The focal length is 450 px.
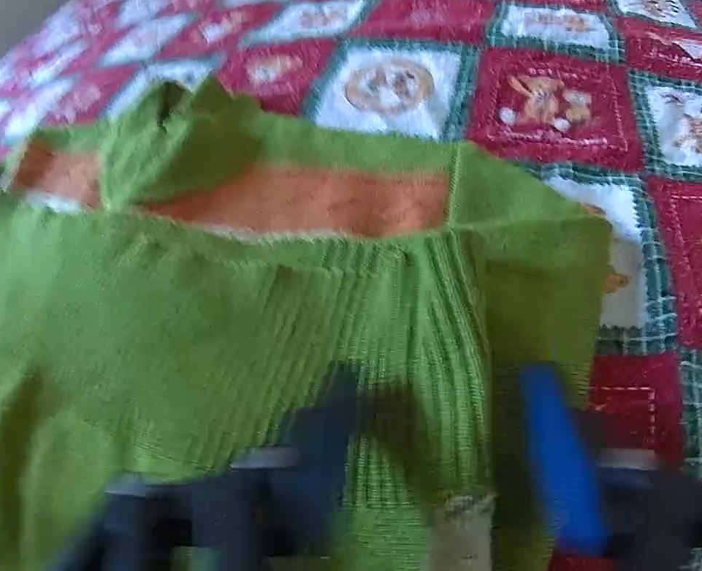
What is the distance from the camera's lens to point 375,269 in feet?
0.501

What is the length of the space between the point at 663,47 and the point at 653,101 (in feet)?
0.257

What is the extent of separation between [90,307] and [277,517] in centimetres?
14.2

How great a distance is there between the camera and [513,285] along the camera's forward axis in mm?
140

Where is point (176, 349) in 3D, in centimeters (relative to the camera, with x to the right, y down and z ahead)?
(-6.1, 2.2, 14.7)

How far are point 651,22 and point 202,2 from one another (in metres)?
0.439

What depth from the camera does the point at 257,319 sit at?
153 millimetres

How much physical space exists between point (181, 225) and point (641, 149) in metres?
0.224

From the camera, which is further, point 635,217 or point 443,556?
point 635,217

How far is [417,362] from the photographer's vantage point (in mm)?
127

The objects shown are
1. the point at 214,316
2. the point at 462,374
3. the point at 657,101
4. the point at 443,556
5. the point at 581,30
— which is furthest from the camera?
the point at 581,30

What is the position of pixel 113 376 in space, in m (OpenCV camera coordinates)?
(-0.088, 0.033, 0.145)

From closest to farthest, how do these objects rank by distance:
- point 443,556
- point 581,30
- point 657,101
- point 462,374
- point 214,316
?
1. point 443,556
2. point 462,374
3. point 214,316
4. point 657,101
5. point 581,30

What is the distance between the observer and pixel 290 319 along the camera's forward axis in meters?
0.150

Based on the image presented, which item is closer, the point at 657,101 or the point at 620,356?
the point at 620,356

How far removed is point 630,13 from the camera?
256 millimetres

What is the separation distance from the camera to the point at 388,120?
0.725 ft

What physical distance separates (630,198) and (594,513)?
0.524 ft

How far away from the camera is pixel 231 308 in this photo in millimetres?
157

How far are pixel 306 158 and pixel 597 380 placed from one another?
15.9 cm

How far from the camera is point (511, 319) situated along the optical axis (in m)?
0.134

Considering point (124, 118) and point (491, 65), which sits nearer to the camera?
point (491, 65)

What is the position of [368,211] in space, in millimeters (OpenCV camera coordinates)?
(7, -30, 180)
